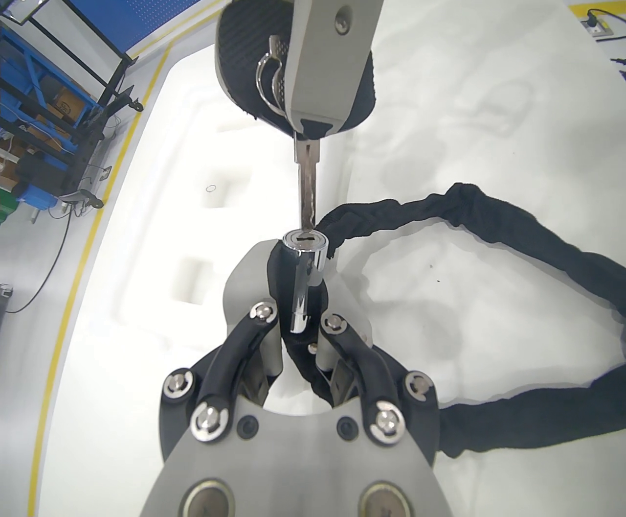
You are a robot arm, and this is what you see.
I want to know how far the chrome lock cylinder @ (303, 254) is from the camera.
Approximately 0.098 meters.
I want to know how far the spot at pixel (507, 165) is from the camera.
Approximately 0.178 meters.
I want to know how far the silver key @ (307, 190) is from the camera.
Approximately 0.102 meters.
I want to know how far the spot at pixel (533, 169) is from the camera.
Approximately 0.170 meters.
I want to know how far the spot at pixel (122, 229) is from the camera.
Approximately 0.314 meters.
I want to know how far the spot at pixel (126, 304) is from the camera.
Approximately 0.217 meters.
